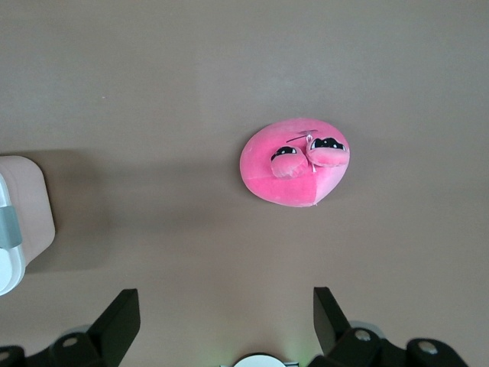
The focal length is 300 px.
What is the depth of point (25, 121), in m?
0.554
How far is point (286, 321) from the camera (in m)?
0.665
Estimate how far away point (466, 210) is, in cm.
60.8
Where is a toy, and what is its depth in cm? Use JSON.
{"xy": [294, 160], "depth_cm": 38.5}
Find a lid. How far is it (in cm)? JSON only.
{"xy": [12, 261], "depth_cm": 46.2}
